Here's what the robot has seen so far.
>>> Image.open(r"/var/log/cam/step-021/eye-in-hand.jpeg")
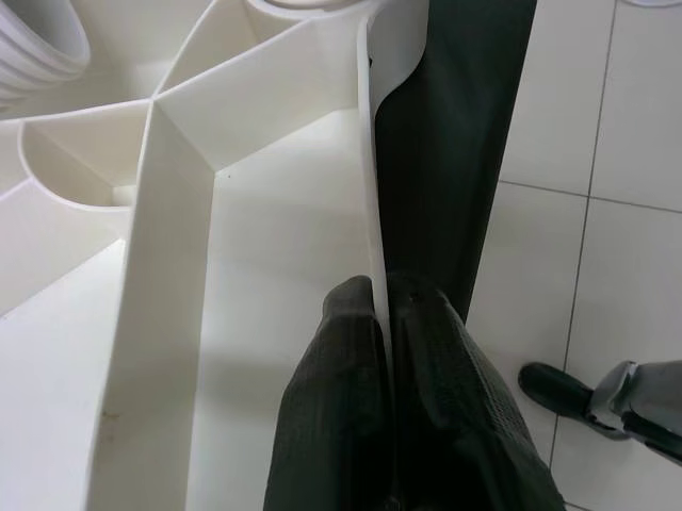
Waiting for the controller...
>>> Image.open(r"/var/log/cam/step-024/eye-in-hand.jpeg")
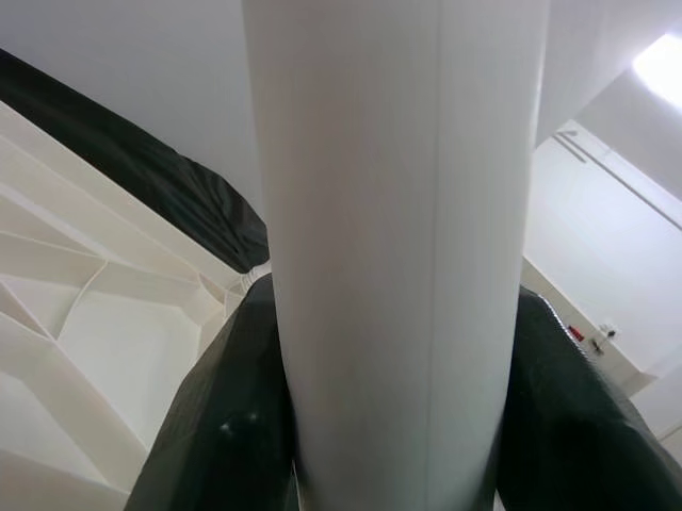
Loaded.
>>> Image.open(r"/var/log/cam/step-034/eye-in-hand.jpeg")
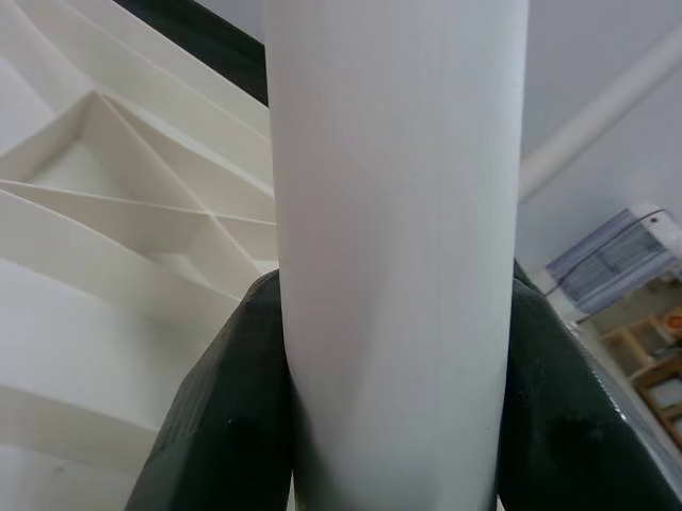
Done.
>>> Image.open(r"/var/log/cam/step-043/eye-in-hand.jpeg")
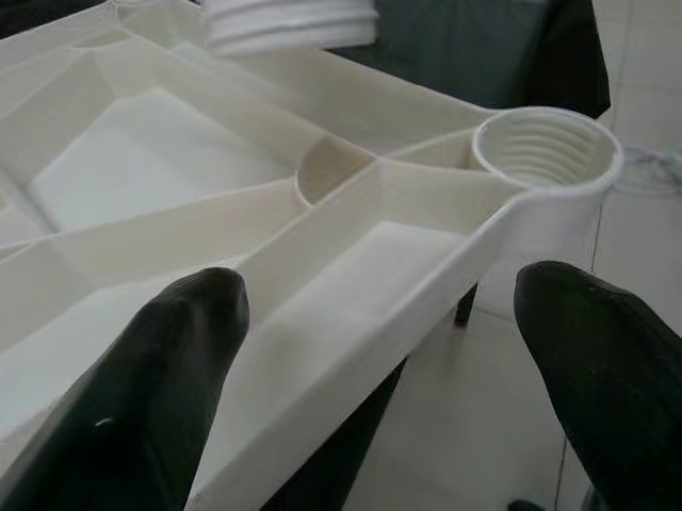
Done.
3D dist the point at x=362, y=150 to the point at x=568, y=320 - 13.3 centimeters.
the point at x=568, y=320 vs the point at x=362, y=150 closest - The point at x=568, y=320.
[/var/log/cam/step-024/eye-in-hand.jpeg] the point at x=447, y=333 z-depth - 5.4 centimeters.
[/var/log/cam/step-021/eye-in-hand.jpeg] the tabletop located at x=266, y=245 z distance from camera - 14.1 centimeters.
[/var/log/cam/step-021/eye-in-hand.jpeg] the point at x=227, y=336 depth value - 13.1 centimeters.
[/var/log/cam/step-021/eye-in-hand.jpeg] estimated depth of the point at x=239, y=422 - 11.9 centimeters.
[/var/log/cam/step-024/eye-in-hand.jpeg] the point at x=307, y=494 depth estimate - 6.5 centimeters.
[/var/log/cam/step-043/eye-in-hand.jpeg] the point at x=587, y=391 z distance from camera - 7.7 centimeters.
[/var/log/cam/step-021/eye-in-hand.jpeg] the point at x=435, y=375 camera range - 6.3 centimeters.
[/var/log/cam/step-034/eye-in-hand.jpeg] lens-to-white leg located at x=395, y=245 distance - 5.5 centimeters.
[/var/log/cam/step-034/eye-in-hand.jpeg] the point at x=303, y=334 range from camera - 6.0 centimeters.
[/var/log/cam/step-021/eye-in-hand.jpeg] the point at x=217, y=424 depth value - 12.1 centimeters.
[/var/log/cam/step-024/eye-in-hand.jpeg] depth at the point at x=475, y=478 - 6.1 centimeters.
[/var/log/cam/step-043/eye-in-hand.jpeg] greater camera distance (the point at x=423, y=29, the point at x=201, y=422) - The point at x=423, y=29.
